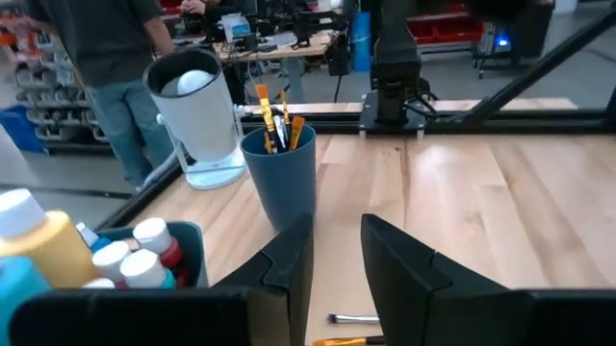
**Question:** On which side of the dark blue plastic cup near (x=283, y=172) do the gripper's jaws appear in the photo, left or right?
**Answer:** Right

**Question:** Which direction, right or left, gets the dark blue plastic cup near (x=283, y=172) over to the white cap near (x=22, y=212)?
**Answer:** Left

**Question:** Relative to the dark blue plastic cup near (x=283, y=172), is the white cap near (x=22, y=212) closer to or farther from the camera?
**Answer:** Closer

